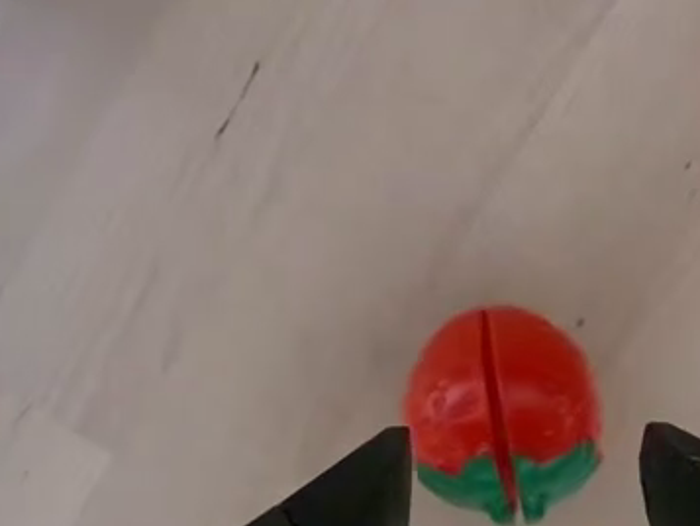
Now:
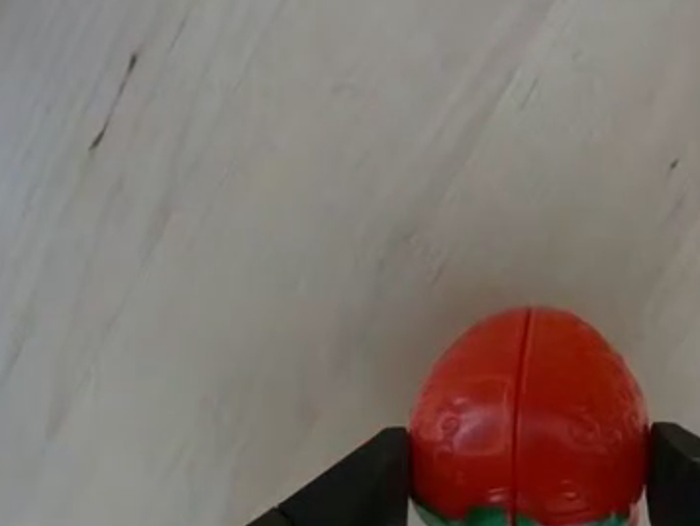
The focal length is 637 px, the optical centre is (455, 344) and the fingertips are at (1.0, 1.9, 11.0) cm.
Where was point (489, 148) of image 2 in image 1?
[535, 149]
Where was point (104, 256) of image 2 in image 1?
[218, 225]
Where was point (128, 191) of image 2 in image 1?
[242, 172]
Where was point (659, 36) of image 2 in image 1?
[679, 63]
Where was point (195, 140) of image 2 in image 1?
[298, 132]
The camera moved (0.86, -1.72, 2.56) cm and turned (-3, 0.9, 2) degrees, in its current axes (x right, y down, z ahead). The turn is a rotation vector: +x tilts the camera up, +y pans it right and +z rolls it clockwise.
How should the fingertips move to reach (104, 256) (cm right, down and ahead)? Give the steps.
In image 1: (218, 225)
Lens distortion: small
Corrected for the turn = (218, 225) rotated by (3, -0.9, -2) degrees = (199, 198)
Disparity in x = 199 − 104 = 95 px
Pixels from centre = 199 − 455 = -256 px
Depth = (focal length × move right − pixels from centre × move ahead) / disparity = (637 × 0.86 − (-256) × 2.56) / 95 = (547.82 − (-655.36)) / 95 = 1203.18 / 95 = 12.7 cm
Right of the camera = (x − centre x) × depth / focal length = (104 − 455) × 12.7 / 637 = -7.0 cm
Down from the camera = (y − centre y) × depth / focal length = (256 − 344) × 12.7 / 637 = -1.8 cm
From the fingertips = (right, down, depth) − fingertips = (-7.0, -1.8, 12.7) − (1.0, 1.9, 11.0) = (-8.0, -3.7, 1.7) cm
Between the fingers? no
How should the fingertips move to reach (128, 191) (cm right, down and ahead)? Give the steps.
In image 1: (242, 172)
Lens distortion: small
Corrected for the turn = (242, 172) rotated by (3, -0.9, -2) degrees = (221, 143)
Disparity in x = 221 − 128 = 93 px
Pixels from centre = 221 − 455 = -234 px
Depth = (focal length × move right − pixels from centre × move ahead) / disparity = (637 × 0.86 − (-234) × 2.56) / 93 = (547.82 − (-599.04)) / 93 = 1146.86 / 93 = 12.3 cm
Right of the camera = (x − centre x) × depth / focal length = (128 − 455) × 12.3 / 637 = -6.3 cm
Down from the camera = (y − centre y) × depth / focal length = (191 − 344) × 12.3 / 637 = -3.0 cm
From the fingertips = (right, down, depth) − fingertips = (-6.3, -3.0, 12.3) − (1.0, 1.9, 11.0) = (-7.3, -4.9, 1.3) cm
Between the fingers? no
